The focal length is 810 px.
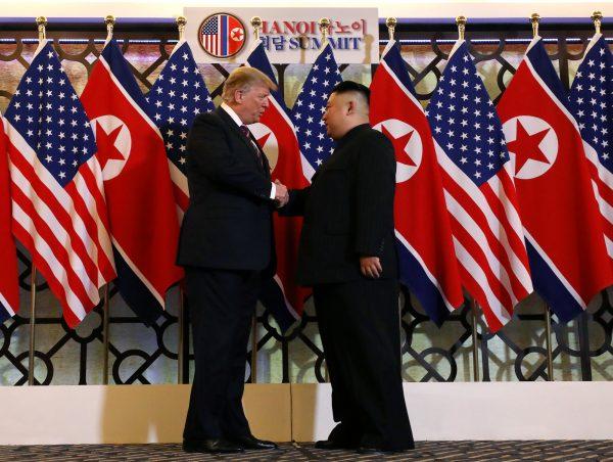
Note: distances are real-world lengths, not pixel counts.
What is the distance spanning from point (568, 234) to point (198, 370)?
1942 mm

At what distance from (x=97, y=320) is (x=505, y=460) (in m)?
2.21

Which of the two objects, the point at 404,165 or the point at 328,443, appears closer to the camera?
the point at 328,443

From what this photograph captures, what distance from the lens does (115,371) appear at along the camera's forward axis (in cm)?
404

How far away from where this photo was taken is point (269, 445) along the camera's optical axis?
321cm

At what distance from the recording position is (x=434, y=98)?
4012 mm

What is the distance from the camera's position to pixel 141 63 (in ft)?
13.8

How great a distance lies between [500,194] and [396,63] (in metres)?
0.81

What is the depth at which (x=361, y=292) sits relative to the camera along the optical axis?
3.06 m

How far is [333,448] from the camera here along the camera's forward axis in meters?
3.16

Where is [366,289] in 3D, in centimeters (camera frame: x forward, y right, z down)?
(306, 22, 22)

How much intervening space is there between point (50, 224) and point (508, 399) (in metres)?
2.26

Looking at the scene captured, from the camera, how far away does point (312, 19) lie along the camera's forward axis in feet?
13.6

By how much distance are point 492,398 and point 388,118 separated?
55.5 inches

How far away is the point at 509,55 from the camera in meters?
4.32

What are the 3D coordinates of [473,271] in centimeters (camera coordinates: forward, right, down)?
(385, 79, 19)

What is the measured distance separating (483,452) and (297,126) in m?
1.78

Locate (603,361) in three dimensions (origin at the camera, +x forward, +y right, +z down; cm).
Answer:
(420, 153, 67)

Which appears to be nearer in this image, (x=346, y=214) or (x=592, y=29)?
(x=346, y=214)

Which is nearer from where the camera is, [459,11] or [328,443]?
[328,443]

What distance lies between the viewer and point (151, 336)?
4082 millimetres
